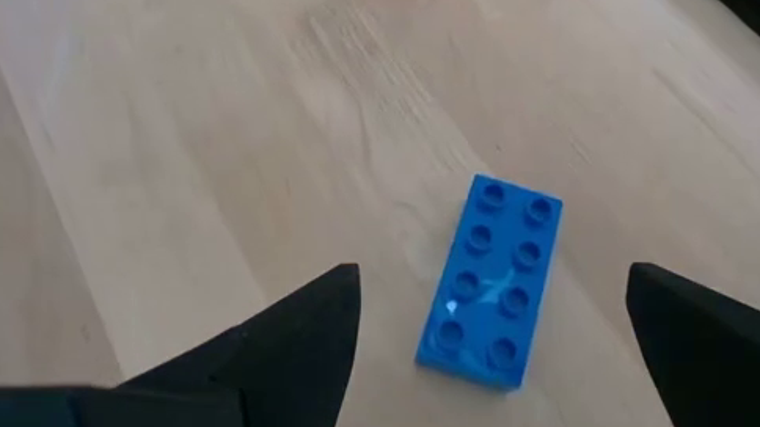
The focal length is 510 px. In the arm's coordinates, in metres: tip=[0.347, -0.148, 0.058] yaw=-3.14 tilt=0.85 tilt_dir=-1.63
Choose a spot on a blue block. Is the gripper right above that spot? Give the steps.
Blue block: at (490, 280)
Where the gripper would land: (470, 332)
Error right in the image ~ 0.006 m
Error up in the image ~ 0.017 m
Image right, in the arm's axes = (cos(yaw), sin(yaw)) = (cos(-3.14), sin(-3.14)) = (-1.000, -0.002)
Image up, in the arm's axes = (-sin(yaw), cos(yaw)) = (0.002, -1.000)
Move = error right * image right + error up * image up = 0.006 * (-1.000, -0.002) + 0.017 * (0.002, -1.000) = (-0.006, -0.017) m
New position = tip + move = (0.347, -0.148) + (-0.006, -0.017) = (0.341, -0.165) m
Distance to move = sqrt((-0.006)**2 + (-0.017)**2) = 0.018 m
Lined up (within 0.02 m)? 0.018 < 0.02, so yes
